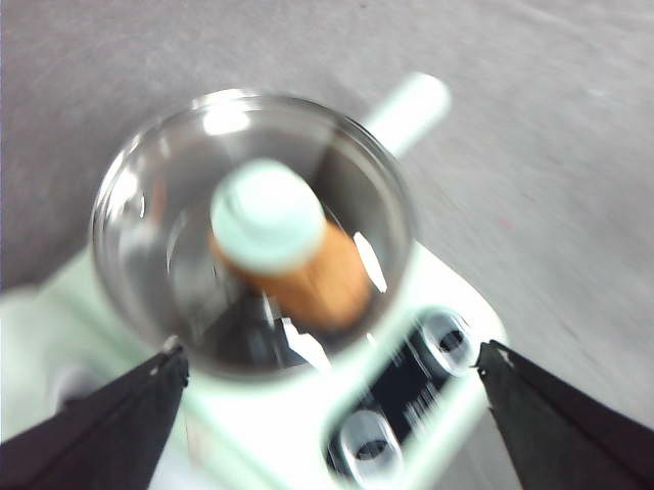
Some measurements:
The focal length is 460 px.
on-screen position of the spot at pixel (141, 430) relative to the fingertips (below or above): below
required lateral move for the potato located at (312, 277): left
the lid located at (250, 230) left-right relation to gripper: left
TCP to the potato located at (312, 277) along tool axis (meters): 0.103
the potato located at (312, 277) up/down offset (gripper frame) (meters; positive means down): 0.023
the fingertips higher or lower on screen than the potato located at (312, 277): lower
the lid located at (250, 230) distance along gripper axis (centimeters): 7.7
